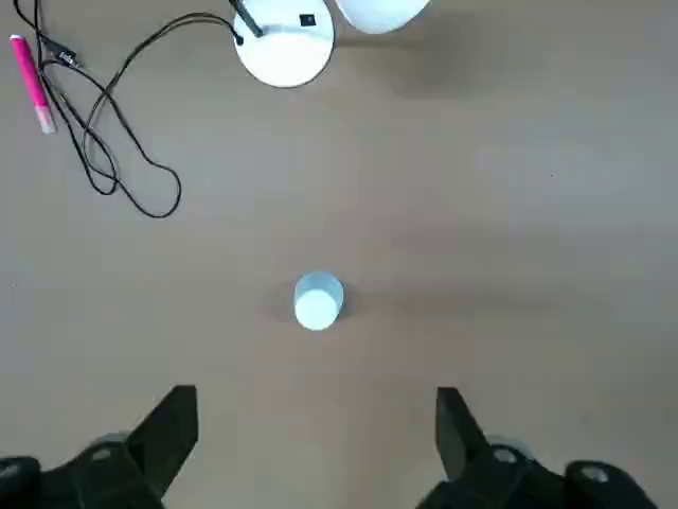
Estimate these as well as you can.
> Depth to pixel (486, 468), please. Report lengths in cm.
9.2 centimeters
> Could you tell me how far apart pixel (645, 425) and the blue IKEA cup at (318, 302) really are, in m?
0.587 meters
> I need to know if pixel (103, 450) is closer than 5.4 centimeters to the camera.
Nope
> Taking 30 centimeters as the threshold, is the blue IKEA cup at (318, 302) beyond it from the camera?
Yep
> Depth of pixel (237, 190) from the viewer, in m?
0.615 meters
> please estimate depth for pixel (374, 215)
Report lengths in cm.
62.1 centimeters
